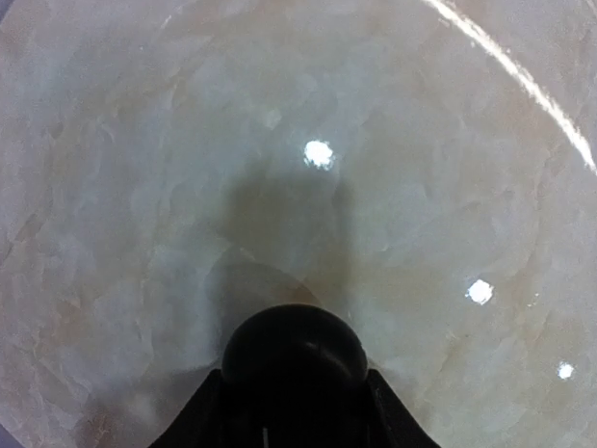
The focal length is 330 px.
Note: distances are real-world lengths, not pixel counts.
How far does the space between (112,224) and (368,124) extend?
9.1 centimetres

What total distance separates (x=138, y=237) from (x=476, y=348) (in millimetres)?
125

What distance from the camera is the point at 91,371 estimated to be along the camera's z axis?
0.348 ft

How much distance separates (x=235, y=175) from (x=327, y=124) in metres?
0.032

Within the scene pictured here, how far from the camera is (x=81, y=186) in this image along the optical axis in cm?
9.9

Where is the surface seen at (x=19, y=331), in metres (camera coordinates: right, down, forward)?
(-0.126, 0.050, 0.106)

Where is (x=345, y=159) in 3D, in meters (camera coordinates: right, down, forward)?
(0.014, -0.019, 0.097)

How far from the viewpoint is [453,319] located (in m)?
0.101

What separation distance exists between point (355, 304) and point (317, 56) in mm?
79

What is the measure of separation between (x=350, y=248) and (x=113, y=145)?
0.086 meters

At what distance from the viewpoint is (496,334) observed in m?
0.101

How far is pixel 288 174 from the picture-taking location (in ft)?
0.320

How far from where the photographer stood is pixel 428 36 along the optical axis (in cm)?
9.2

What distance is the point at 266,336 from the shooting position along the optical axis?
0.073m

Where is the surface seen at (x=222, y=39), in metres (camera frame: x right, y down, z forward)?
(-0.025, -0.060, 0.094)

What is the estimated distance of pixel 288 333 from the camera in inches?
2.87

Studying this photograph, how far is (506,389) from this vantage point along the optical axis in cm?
10.4

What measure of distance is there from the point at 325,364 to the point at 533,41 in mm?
134
